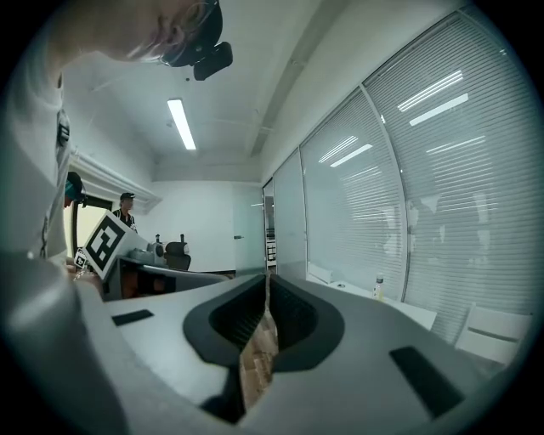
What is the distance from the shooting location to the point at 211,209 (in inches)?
124.71

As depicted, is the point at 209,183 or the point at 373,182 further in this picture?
the point at 209,183

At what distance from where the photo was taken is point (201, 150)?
3.189 m

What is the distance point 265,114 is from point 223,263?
11.633 feet

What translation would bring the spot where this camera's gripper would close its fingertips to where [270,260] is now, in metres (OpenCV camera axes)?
(-0.038, 1.221, 3.335)

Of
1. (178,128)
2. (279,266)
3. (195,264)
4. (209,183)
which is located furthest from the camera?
(209,183)

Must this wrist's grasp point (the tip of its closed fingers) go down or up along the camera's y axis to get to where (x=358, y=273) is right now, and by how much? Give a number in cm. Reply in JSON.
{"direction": "down", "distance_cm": 42.5}

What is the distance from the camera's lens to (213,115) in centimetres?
213.0

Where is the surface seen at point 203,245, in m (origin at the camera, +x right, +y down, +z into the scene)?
(-1.733, 0.794, 2.969)

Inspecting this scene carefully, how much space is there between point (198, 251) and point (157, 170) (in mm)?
2596

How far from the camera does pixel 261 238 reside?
3451 millimetres

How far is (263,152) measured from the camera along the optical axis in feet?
10.960

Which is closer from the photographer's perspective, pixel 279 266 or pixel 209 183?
pixel 279 266

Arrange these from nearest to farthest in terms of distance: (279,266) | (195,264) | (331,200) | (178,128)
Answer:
(331,200)
(178,128)
(279,266)
(195,264)

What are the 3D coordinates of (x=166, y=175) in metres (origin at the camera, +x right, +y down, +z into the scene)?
(-2.961, -1.092, 2.906)

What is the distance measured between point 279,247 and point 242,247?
1240mm

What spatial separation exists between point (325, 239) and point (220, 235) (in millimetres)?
2660

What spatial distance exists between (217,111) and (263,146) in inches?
61.48

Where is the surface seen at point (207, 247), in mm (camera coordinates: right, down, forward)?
(-1630, 839, 2997)

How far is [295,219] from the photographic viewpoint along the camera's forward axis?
186.0cm

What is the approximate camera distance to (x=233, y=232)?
326.2cm

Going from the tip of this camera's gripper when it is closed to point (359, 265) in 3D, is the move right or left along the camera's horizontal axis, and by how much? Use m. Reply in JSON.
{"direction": "right", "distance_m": 0.710}

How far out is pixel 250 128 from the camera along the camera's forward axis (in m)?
2.644

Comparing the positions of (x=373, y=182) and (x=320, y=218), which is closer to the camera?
(x=373, y=182)

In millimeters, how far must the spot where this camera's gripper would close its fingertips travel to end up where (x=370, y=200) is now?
1031

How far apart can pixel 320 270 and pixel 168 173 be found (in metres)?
4.165

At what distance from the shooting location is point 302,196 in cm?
168.8
